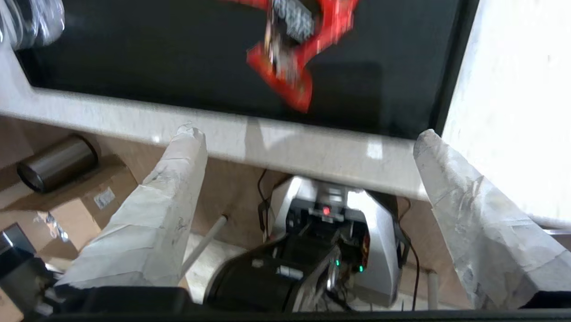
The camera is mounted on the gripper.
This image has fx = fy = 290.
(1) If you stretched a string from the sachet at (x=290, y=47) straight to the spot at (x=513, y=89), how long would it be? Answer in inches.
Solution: 4.9
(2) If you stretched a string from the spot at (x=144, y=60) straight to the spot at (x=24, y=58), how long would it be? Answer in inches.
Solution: 6.0
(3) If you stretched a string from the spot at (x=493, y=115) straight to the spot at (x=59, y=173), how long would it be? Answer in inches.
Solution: 79.2
